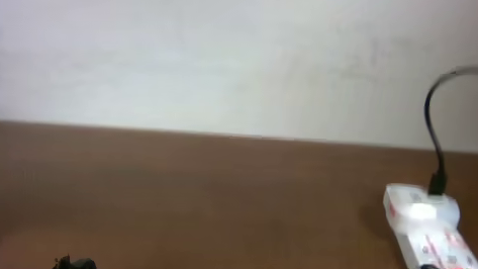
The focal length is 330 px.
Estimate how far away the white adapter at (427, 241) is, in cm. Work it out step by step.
True span ≈ 6.7 cm
Opposite edges: (402, 252), (457, 229)
Span in pixels = √((457 − 402)² + (252 − 229)²) = 60 px
Depth = focal length × true span ÷ span in pixels = 330 × 6.7 ÷ 60 = 36.9 cm
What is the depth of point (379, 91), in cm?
58.1
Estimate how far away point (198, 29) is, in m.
0.56
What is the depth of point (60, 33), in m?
0.58
